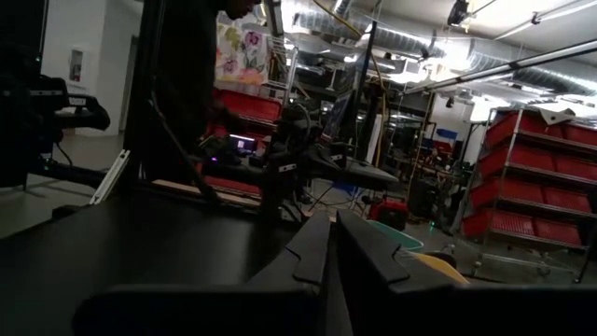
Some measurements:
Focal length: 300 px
1. Checking: how far is the spot at pixel (278, 23) from my camera right now? A rough figure will do.
3.6 m
2. Who's closer to the camera, the spot at pixel (264, 242) or the spot at pixel (62, 44)?
the spot at pixel (264, 242)
3. Would you say the spot at pixel (254, 160) lies more than 2.4 m from where the camera is?
nope
4. From the spot at pixel (254, 160), how far is the spot at pixel (581, 259)? A rough figure will do.
4.0 m
5. closer one? the spot at pixel (477, 179) / the spot at pixel (160, 273)
the spot at pixel (160, 273)
6. How long would a straight line from the spot at pixel (62, 44) to the spot at pixel (160, 273) be? A rough figure will do.
5.6 m
7. dist the spot at pixel (264, 242) to the spot at pixel (278, 23)? A rough figure will do.
3.5 m
